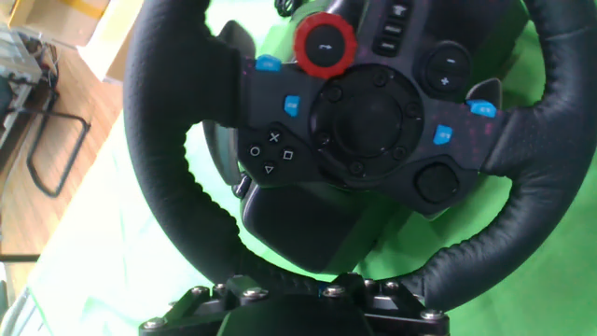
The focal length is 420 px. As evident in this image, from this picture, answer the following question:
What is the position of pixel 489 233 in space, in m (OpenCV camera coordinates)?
(0.126, 0.047, 0.283)

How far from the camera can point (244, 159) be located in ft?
0.83

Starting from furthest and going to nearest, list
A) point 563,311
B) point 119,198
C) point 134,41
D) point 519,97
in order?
1. point 119,198
2. point 519,97
3. point 563,311
4. point 134,41

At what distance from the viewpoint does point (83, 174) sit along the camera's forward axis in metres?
2.59

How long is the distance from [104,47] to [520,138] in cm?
186.1

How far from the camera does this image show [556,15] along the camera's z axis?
23.0cm

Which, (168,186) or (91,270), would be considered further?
(91,270)

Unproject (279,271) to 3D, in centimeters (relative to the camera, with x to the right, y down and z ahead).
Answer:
(-1.5, 7.1, 27.8)

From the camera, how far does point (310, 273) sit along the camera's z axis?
0.37 metres

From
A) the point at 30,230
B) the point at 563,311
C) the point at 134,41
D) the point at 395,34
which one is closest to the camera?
the point at 134,41

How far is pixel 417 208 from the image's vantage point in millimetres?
277

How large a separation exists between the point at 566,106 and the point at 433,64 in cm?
8.1

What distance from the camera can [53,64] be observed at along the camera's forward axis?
305.4 cm

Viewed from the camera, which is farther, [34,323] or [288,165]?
[34,323]

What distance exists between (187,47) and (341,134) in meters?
0.10

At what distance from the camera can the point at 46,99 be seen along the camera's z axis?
2.97 meters

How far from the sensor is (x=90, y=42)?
1.84 metres

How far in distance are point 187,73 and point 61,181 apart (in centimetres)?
289.7

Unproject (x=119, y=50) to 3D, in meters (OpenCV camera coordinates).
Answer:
(-0.737, -0.459, 1.720)

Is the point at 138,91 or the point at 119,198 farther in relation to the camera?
the point at 119,198

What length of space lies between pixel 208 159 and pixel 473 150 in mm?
379

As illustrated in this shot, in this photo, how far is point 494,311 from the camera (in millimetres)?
347

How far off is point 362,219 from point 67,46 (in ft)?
6.26
